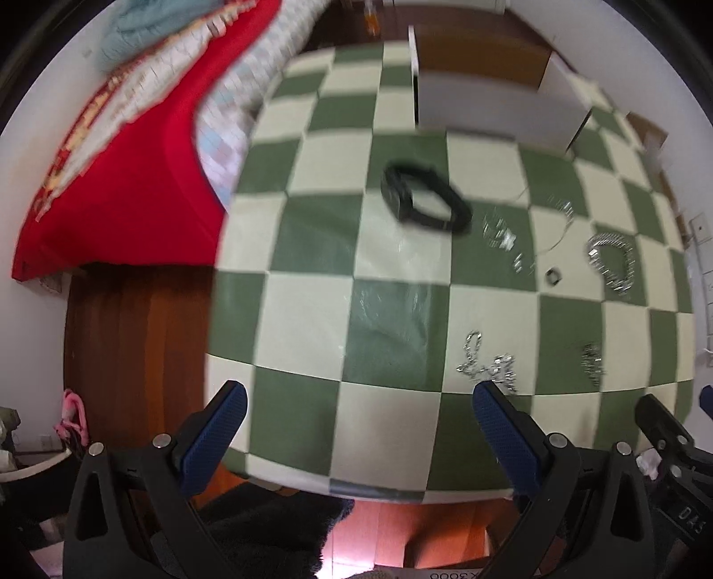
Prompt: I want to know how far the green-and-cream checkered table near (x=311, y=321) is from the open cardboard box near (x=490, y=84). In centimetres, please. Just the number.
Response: 25.3

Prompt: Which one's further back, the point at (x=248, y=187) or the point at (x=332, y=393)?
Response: point at (x=248, y=187)

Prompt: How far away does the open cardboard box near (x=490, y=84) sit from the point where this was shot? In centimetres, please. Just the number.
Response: 15.5

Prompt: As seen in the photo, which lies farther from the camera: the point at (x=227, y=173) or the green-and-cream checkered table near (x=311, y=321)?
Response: point at (x=227, y=173)

